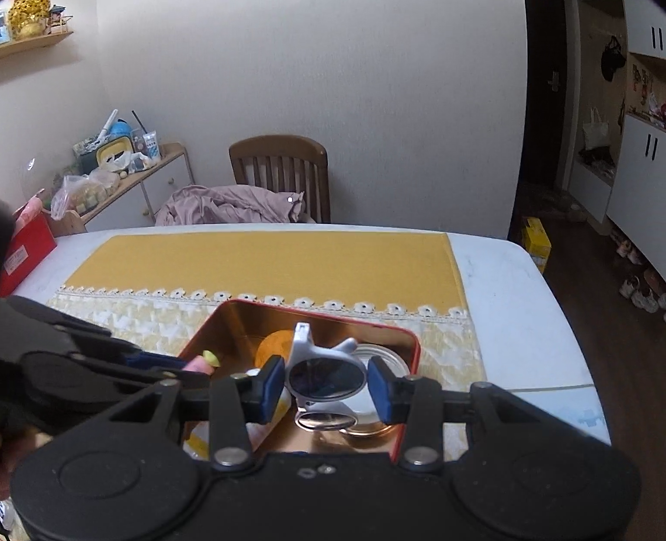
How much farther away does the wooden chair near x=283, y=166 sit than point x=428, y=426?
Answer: Approximately 105.2 centimetres
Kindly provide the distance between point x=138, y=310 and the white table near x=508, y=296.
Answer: Approximately 48.7 centimetres
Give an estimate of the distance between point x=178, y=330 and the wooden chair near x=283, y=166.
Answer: Approximately 88.6 centimetres
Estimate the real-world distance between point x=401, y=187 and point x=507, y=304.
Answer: Approximately 88.7 centimetres
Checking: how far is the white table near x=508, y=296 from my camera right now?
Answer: Approximately 35.8 centimetres
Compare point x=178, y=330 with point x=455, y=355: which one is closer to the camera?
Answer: Point x=455, y=355
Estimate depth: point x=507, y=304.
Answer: Approximately 34.7 centimetres
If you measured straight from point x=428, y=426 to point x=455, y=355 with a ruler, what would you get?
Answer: Approximately 25.4 centimetres
